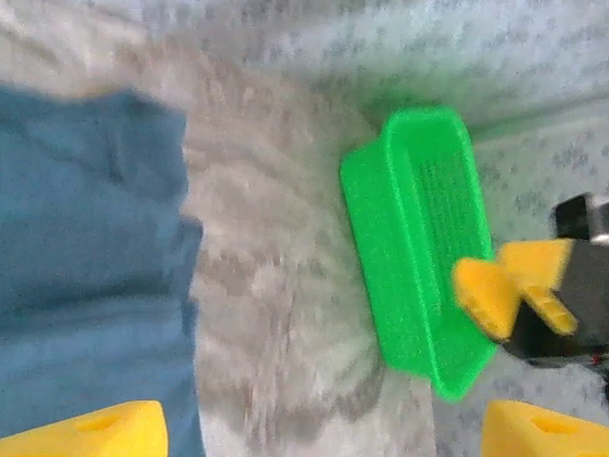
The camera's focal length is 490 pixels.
[INFO] distance between the point at (264, 237) and the point at (62, 357) (cm): 24.5
[INFO] the point at (355, 15) range from camera (cm): 45.5
[INFO] the point at (509, 232) / the point at (355, 15) distance (cm): 47.5
[INFO] depth reading for the point at (62, 357) (cm): 33.6
[INFO] which farther the point at (576, 422) or the point at (509, 232): point at (509, 232)
[INFO] the point at (417, 79) observed depth (cm): 61.3
